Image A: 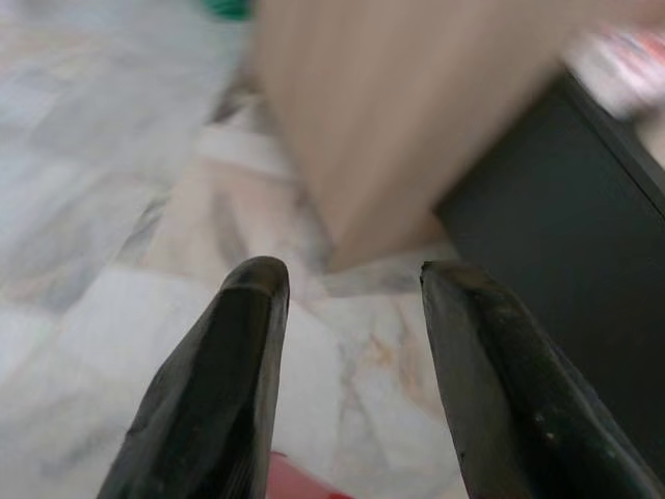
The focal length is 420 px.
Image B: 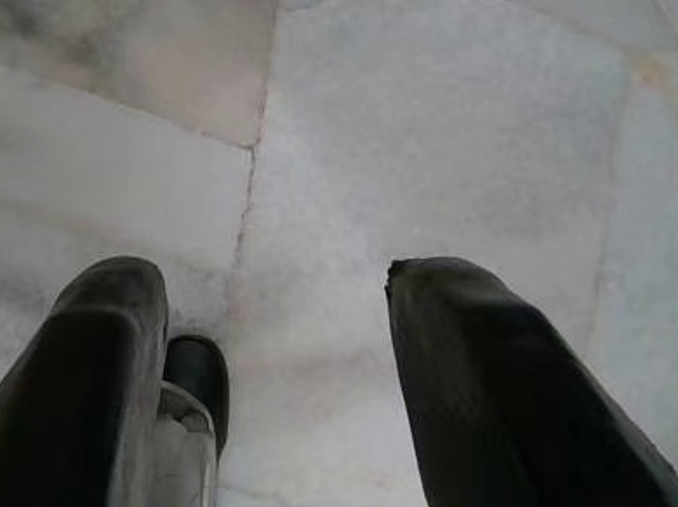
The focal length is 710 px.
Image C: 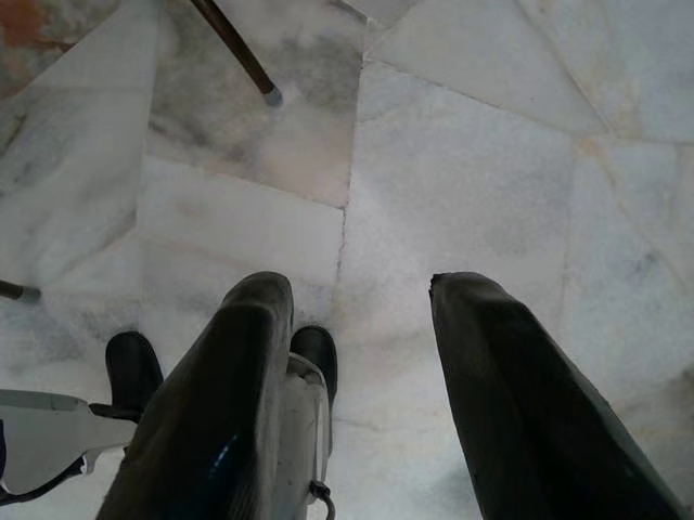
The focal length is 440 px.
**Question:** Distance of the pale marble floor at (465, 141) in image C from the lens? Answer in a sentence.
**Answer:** Its depth is about 25.2 inches.

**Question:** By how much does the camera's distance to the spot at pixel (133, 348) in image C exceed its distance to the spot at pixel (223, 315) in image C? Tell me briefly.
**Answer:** Something like 21.5 inches.

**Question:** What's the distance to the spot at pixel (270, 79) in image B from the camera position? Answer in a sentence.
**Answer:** It's about 24.8 inches away.

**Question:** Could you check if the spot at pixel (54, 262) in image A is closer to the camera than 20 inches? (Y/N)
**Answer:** N.

